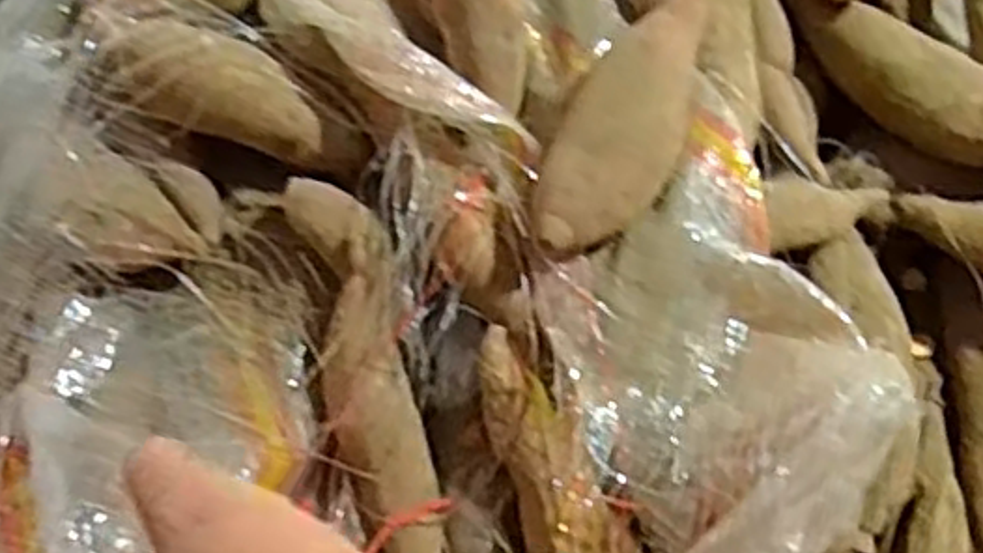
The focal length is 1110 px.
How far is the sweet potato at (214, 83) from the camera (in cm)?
49.6
